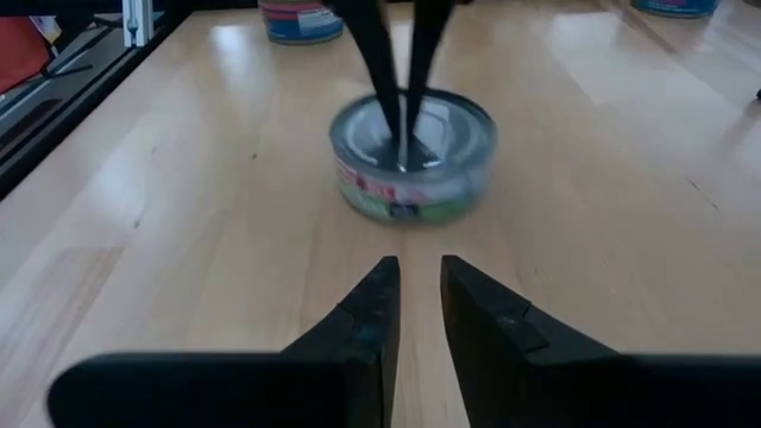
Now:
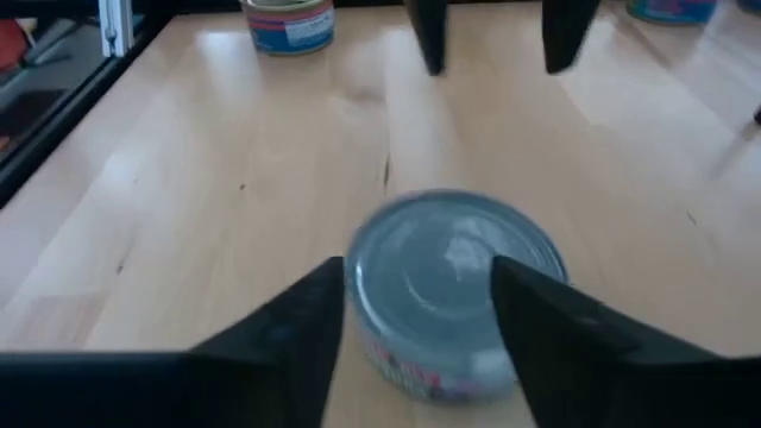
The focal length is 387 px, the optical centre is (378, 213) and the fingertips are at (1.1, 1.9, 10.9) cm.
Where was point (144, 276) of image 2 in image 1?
[160, 231]
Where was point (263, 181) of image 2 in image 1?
[272, 150]
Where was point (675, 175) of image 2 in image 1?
[680, 148]
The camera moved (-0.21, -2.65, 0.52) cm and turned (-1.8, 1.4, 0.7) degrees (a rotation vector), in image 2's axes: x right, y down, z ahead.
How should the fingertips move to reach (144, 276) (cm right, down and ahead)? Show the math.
Match in image 1: (160, 231)
Lens distortion: small
With the camera's turn undone = (160, 231) rotated by (1.8, -1.4, -0.7) degrees = (148, 222)
Parallax in y = 222 - 276 = -54 px
Pixels from centre = 222 - 213 = 9 px
Depth = (focal length * move down - pixels from centre * move ahead) / parallax = (387 * (-2.65) - 9 * 0.52) / (-54) = (-1025.55 - 4.68) / (-54) = -1030.23 / (-54) = 19.1 cm
Right of the camera ~ -11.7 cm
Down from the camera ~ 3.1 cm
Offset = (right, down, depth) - fingertips = (-11.7, 3.1, 19.1) - (1.1, 1.9, 10.9) = (-12.8, 1.2, 8.2) cm
Would closing now pinch that exact spot? no
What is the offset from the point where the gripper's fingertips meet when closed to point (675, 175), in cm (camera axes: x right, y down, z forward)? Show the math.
Match in image 1: (680, 148)
Lens distortion: small
With the camera's turn undone = (680, 148) rotated by (1.8, -1.4, -0.7) degrees = (666, 133)
Parallax in y = 133 - 175 = -42 px
Pixels from centre = 133 - 213 = -80 px
Depth = (focal length * move down - pixels from centre * move ahead) / parallax = (387 * (-2.65) - (-80) * 0.52) / (-42) = (-1025.55 - (-41.6)) / (-42) = -983.95 / (-42) = 23.4 cm
Right of the camera ~ 18.2 cm
Down from the camera ~ -2.3 cm
Offset = (right, down, depth) - fingertips = (18.2, -2.3, 23.4) - (1.1, 1.9, 10.9) = (17.1, -4.2, 12.5) cm
Would closing now pinch that exact spot? no
